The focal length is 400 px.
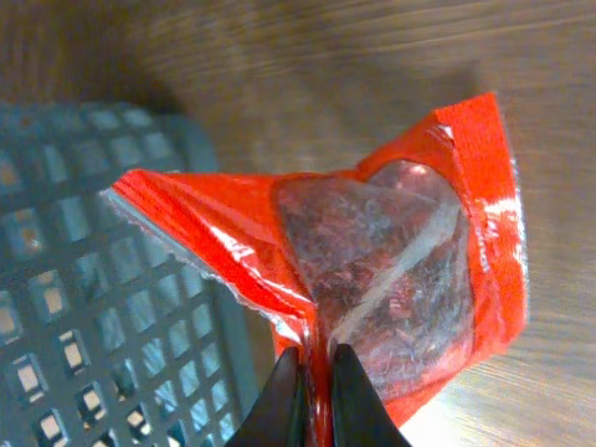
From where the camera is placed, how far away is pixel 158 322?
282mm

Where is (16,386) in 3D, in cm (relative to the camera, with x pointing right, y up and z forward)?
(-14.2, -8.3, 21.1)

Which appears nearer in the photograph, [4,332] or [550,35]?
[550,35]

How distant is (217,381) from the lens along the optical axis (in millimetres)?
334

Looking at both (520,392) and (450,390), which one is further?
(450,390)

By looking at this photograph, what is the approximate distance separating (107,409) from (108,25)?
310 mm

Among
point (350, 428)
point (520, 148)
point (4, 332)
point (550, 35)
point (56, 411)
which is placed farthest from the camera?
point (56, 411)

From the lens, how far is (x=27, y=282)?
210mm

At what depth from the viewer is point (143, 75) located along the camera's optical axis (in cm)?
35.1

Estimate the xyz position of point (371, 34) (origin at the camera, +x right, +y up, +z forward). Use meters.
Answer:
(0.039, 0.100, 0.211)

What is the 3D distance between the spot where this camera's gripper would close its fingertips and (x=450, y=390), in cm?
19.9

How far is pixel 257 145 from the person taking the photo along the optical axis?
11.50 inches

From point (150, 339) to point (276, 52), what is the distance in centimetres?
20.6

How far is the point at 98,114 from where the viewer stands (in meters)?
0.265

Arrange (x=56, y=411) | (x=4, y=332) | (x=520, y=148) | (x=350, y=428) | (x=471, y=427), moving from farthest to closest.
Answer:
(x=471, y=427)
(x=56, y=411)
(x=4, y=332)
(x=520, y=148)
(x=350, y=428)

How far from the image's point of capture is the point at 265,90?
0.271 m

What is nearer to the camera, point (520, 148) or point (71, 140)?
point (520, 148)

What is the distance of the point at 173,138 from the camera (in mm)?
294

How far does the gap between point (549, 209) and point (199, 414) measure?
11.09 inches

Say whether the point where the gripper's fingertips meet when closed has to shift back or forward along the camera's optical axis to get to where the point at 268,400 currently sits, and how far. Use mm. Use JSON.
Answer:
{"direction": "back", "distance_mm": 27}

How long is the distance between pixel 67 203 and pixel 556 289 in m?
0.262

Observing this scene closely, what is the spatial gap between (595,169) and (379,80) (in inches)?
4.44

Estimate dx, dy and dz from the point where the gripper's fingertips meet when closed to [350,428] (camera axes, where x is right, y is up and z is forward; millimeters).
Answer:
(3, 3, -35)

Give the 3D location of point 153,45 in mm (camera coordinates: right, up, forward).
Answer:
(-115, 143, 329)

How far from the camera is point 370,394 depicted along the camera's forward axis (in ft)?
0.223

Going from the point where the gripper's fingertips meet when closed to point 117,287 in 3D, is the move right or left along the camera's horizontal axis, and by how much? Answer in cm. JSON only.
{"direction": "left", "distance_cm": 11.5}

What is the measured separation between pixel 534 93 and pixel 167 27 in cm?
26.5
